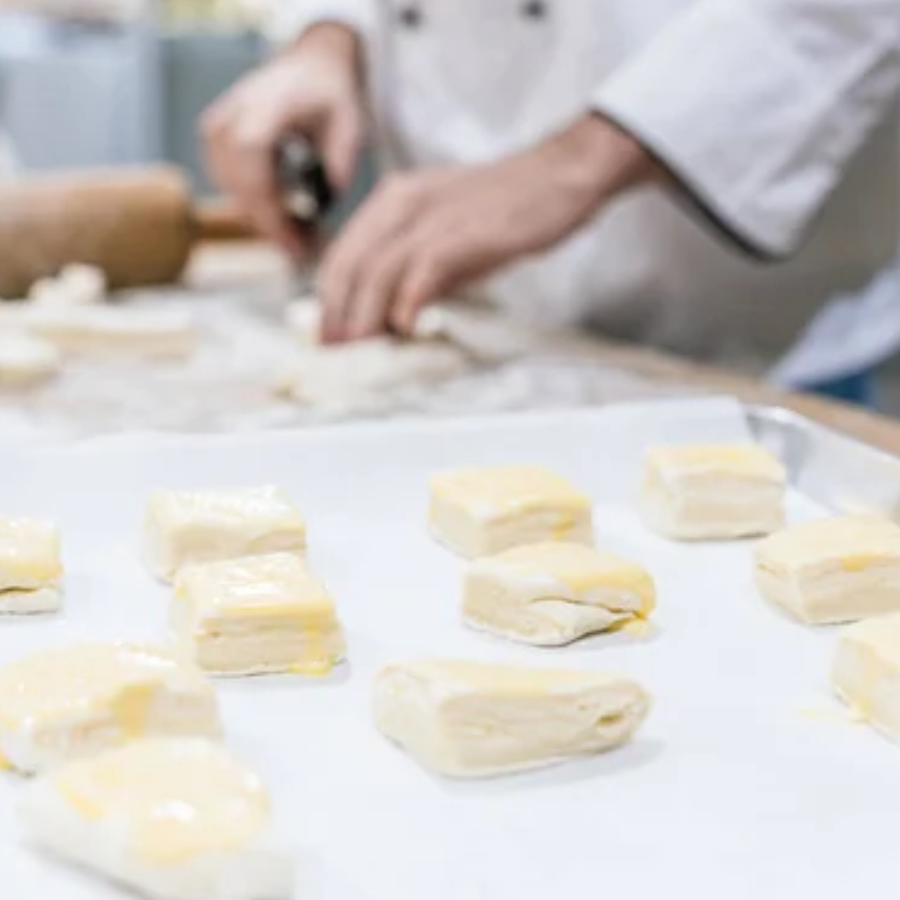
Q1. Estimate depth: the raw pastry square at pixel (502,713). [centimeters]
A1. 70.7 cm

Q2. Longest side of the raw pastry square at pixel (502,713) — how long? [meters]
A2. 0.070 m

